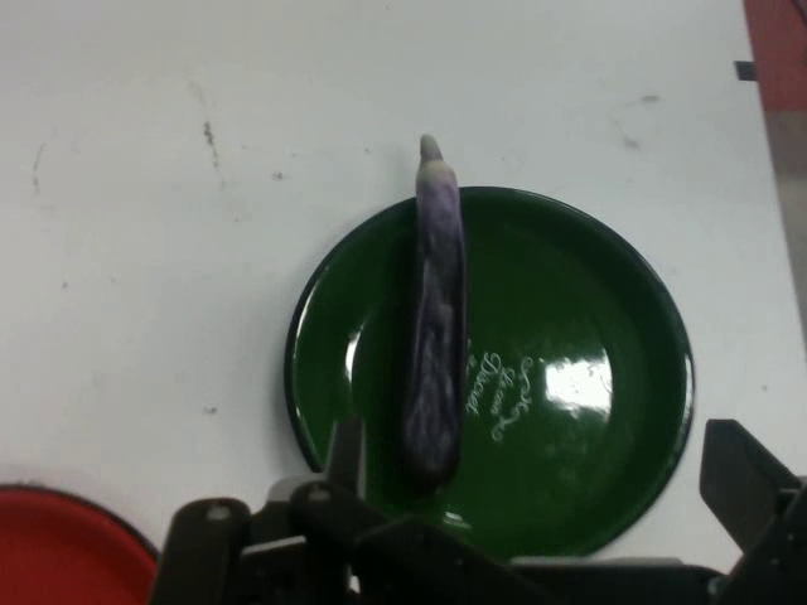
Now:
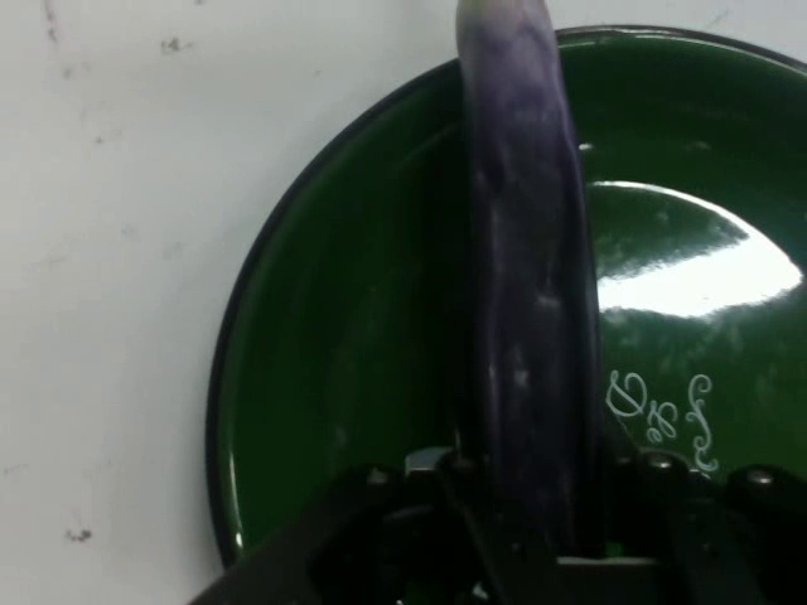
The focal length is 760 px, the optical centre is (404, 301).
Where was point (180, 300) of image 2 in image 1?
[271, 301]
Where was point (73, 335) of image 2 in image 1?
[215, 314]
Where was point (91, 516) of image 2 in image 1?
[217, 400]
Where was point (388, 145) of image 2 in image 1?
[383, 232]
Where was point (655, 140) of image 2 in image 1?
[516, 242]
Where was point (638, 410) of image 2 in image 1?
[495, 371]
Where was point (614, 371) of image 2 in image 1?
[486, 352]
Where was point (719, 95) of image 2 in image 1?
[547, 222]
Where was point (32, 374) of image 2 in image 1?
[192, 331]
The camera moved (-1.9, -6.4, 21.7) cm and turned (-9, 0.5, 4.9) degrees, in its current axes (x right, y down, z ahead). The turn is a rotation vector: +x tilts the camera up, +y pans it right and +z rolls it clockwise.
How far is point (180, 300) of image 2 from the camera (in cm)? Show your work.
Match in image 1: (271, 301)
Lens distortion: small
With the camera's turn undone = (271, 301) rotated by (9, -0.5, -4.9) degrees = (258, 193)
Parallax in y = 193 - 300 = -107 px
Pixels from centre = 193 - 301 = -108 px
Depth = (focal length * move down - pixels from centre * move ahead) / parallax = (760 * (-6.4) - (-108) * 21.7) / (-107) = (-4864 - (-2343.6)) / (-107) = -2520.4 / (-107) = 23.6 cm
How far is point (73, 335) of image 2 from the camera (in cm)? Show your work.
Match in image 1: (215, 314)
Lens distortion: small
With the camera's turn undone = (215, 314) rotated by (9, -0.5, -4.9) degrees = (203, 211)
Parallax in x = 203 - 73 = 130 px
Pixels from centre = 203 - 404 = -201 px
Depth = (focal length * move right - pixels from centre * move ahead) / parallax = (760 * (-1.9) - (-201) * 21.7) / 130 = (-1444 - (-4361.7)) / 130 = 2917.7 / 130 = 22.4 cm
